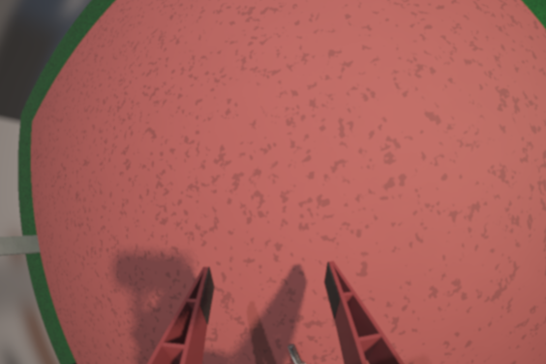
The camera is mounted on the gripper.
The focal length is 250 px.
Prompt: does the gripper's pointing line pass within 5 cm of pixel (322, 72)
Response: no

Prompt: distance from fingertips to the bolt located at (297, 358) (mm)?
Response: 82 mm in a straight line.

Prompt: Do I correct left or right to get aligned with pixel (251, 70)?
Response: Left, as far as I can tell.

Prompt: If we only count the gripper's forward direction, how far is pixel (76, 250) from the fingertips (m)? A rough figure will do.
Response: 0.12 m along the approach axis.

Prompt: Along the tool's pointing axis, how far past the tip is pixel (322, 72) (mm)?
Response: Pixel (322, 72) is 88 mm ahead.

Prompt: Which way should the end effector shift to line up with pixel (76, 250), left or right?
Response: That's left.

